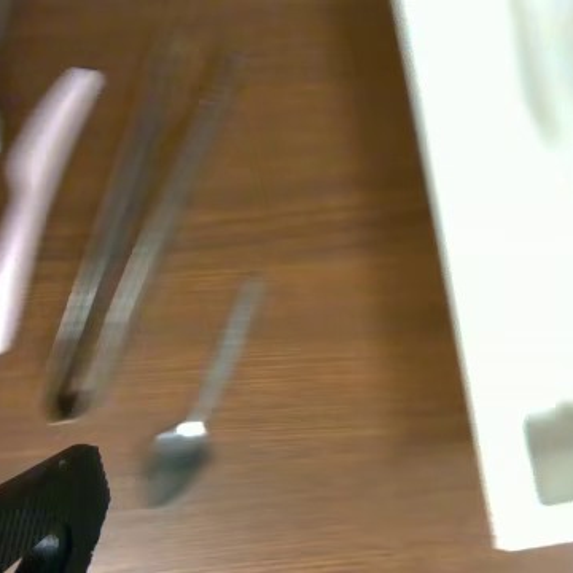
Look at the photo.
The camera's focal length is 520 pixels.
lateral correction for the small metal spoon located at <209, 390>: left
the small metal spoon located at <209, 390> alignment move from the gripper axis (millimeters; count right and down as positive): -79, 104
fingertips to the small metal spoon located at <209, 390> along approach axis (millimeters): 159
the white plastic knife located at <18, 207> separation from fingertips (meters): 0.294
